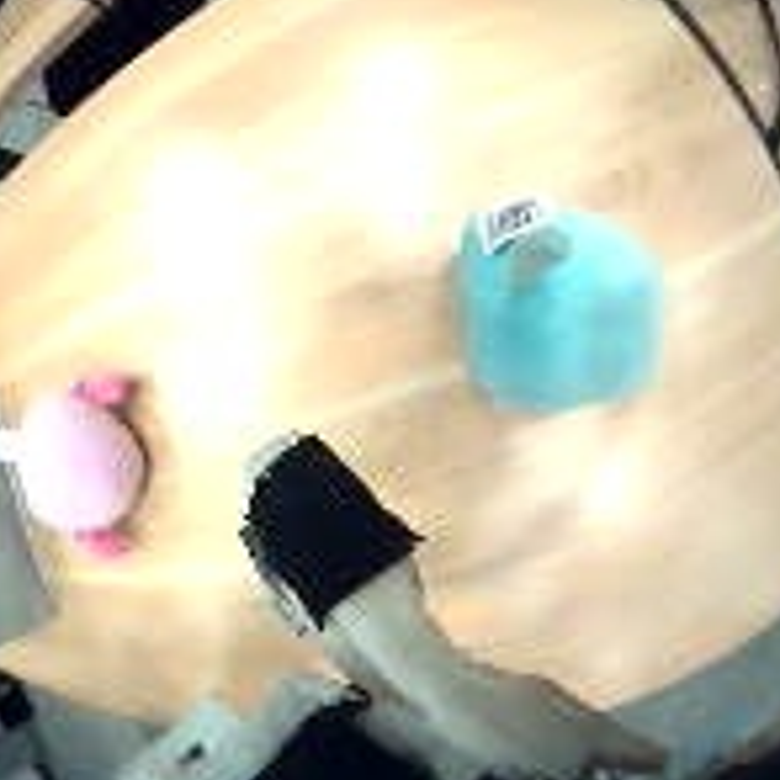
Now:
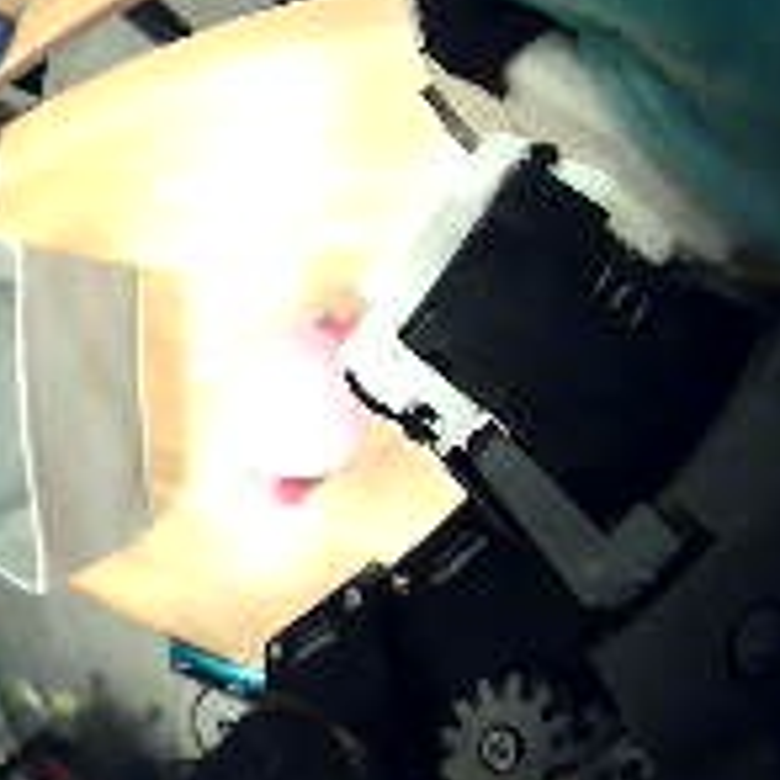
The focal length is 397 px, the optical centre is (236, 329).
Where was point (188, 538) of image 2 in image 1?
[85, 616]
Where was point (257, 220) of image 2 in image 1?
[49, 325]
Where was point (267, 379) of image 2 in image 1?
[28, 449]
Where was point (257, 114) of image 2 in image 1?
[36, 241]
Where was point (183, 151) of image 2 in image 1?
[2, 288]
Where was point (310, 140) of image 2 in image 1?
[67, 249]
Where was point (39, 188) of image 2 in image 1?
out of view
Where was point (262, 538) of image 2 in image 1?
[129, 600]
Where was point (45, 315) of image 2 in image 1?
out of view
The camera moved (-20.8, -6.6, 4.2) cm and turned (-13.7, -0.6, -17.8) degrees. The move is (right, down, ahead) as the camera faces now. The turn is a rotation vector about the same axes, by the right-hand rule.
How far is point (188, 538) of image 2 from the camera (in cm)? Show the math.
Match in image 1: (85, 616)
Lens distortion: too large to triangulate
Depth: about 42.7 cm
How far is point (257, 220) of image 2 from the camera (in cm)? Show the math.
Match in image 1: (49, 325)
Lens distortion: too large to triangulate
Depth: about 38.2 cm
